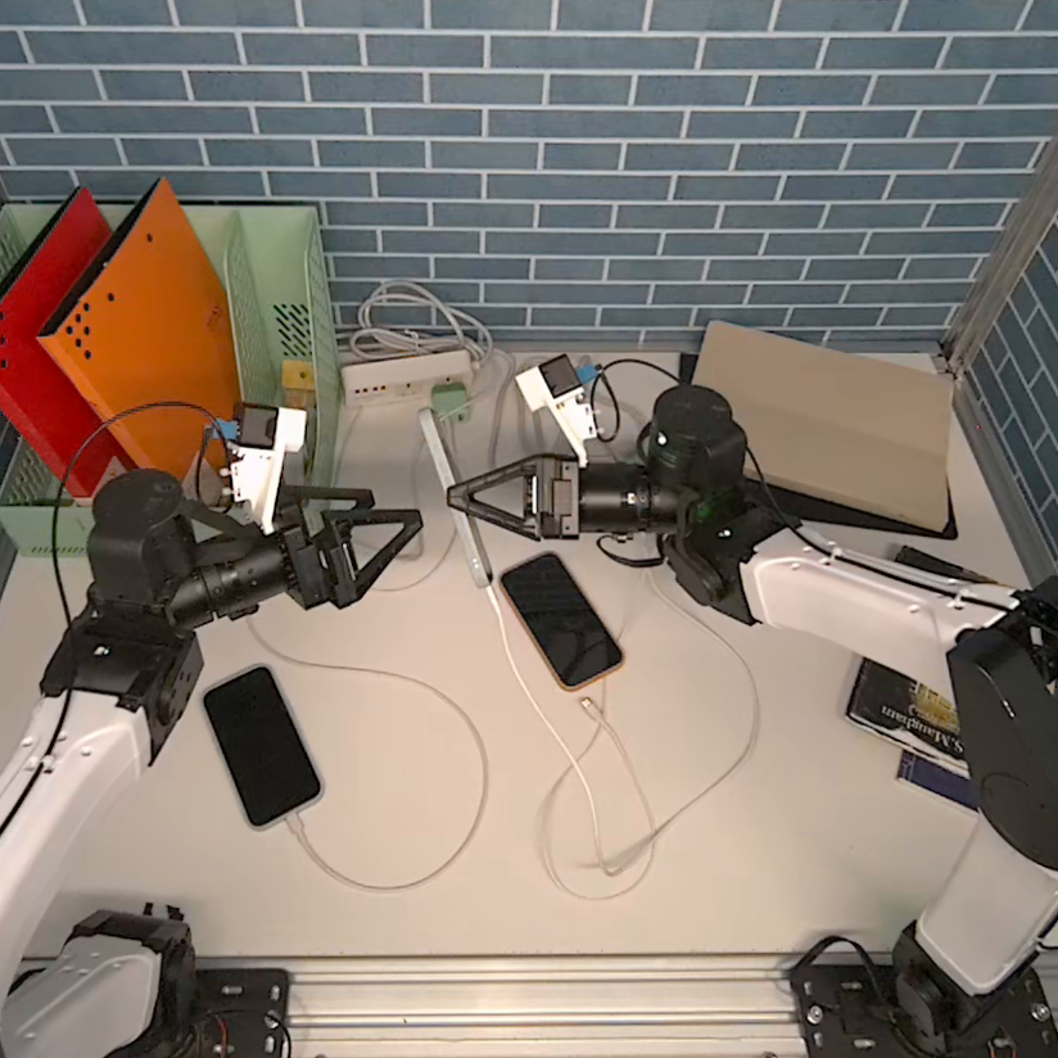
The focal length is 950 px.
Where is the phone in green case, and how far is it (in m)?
(262, 753), 0.871 m
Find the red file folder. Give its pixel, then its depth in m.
(4, 355), 0.843 m
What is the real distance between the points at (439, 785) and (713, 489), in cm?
38.1
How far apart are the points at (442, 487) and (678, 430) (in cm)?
18.6
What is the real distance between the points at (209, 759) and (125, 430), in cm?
32.3
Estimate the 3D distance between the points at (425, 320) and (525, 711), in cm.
62.6
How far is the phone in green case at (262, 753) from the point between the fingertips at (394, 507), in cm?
30.3
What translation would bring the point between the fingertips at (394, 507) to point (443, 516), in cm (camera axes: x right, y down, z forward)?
3.8, 0.7, -0.2
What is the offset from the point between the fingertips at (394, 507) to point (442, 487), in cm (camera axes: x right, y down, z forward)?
3.7, -1.6, -0.1
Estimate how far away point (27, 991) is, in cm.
55.7
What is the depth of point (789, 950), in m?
0.789
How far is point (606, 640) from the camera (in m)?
0.966
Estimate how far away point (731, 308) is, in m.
1.218
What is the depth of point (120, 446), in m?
0.916
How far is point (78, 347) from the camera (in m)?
0.835
